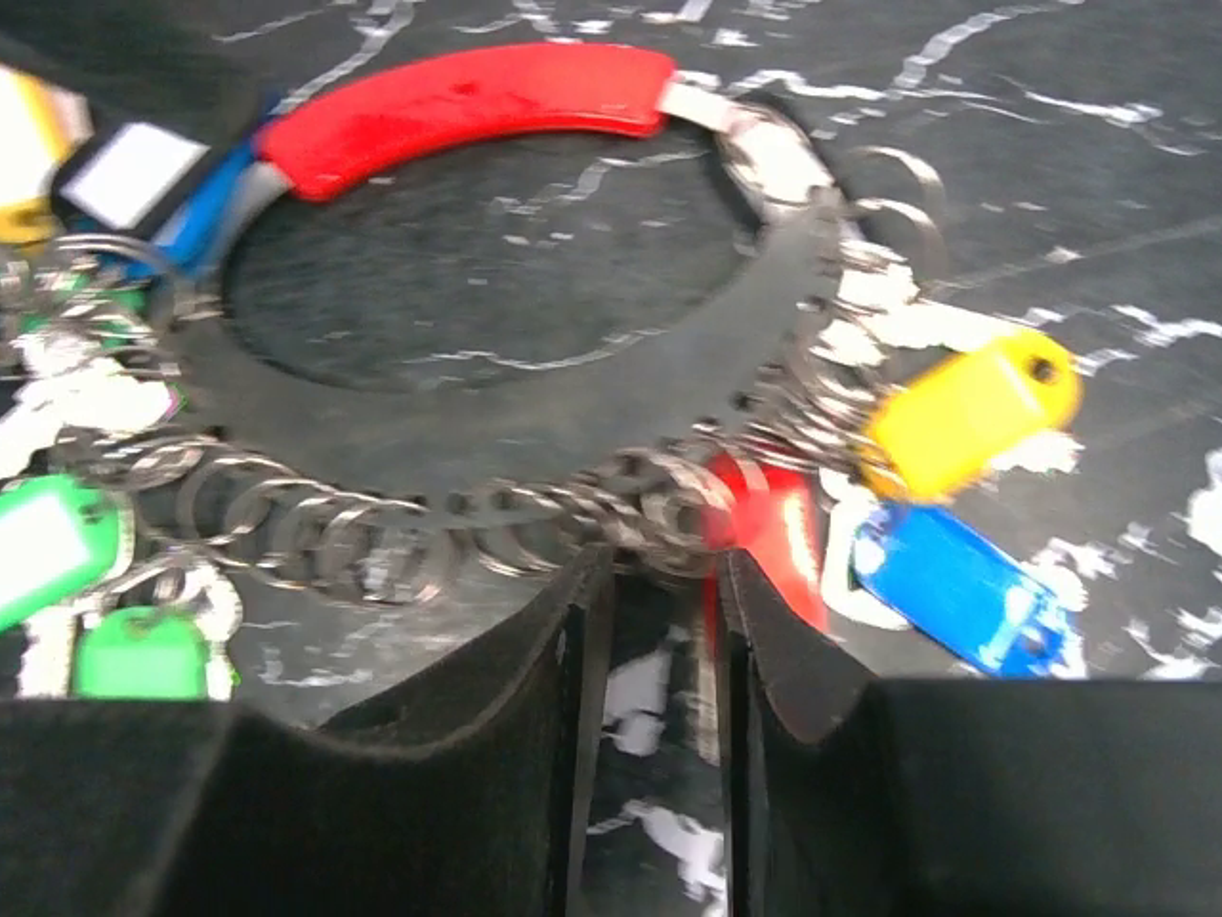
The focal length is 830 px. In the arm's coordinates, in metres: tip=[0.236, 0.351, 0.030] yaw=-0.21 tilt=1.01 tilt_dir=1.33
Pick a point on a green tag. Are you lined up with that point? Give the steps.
Green tag: pixel (142, 654)
Spot straight below the gripper: (657, 565)
Gap right in the image ≈ -0.094 m
Gap up in the image ≈ -0.016 m
Image right, in the arm's axes = (cos(yaw), sin(yaw)) = (cos(-0.21), sin(-0.21)) = (0.978, -0.208)
Image up, in the arm's axes = (-sin(yaw), cos(yaw)) = (0.208, 0.978)
Move = gap right × image right + gap up × image up = -0.094 × (0.978, -0.208) + (-0.016) × (0.208, 0.978) = (-0.095, 0.004) m
Goal = tip + move = (0.236, 0.351) + (-0.095, 0.004) = (0.141, 0.355) m
Distance to move = √((-0.095)² + 0.004²) = 0.095 m
Lined up (within 0.02 m)? 0.095 ≥ 0.02, so no
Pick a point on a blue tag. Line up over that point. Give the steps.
Blue tag: pixel (928, 564)
Spot straight below the gripper: (657, 565)
Gap right in the image ≈ 0.052 m
Gap up in the image ≈ 0.000 m
Image right, in the arm's axes = (cos(yaw), sin(yaw)) = (cos(-0.21), sin(-0.21)) = (0.978, -0.208)
Image up, in the arm's axes = (-sin(yaw), cos(yaw)) = (0.208, 0.978)
Move = gap right × image right + gap up × image up = 0.052 × (0.978, -0.208) + 0.000 × (0.208, 0.978) = (0.051, -0.011) m
Goal = tip + move = (0.236, 0.351) + (0.051, -0.011) = (0.287, 0.340) m
Distance to move = √(0.051² + (-0.011)²) = 0.052 m
Lined up before moving (within 0.02 m)? 0.052 ≥ 0.02, so no
